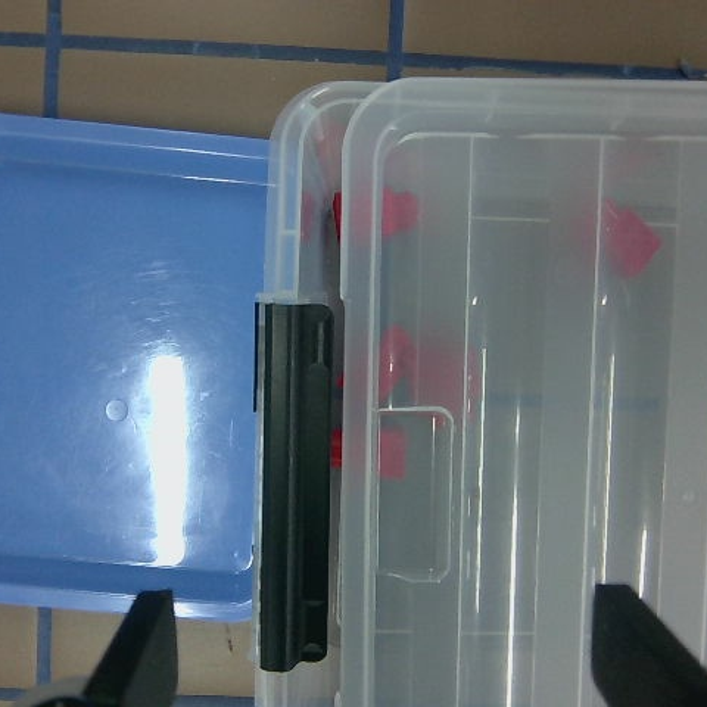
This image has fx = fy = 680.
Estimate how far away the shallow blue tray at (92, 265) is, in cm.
46.7
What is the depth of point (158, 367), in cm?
49.0
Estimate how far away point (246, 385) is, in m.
0.49
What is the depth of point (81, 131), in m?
0.46
